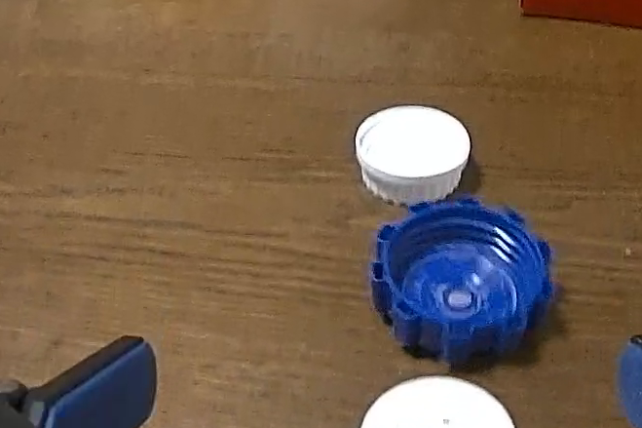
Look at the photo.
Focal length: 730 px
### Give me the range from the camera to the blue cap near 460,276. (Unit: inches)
8.5 in.

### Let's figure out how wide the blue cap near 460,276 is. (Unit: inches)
2.0 in.

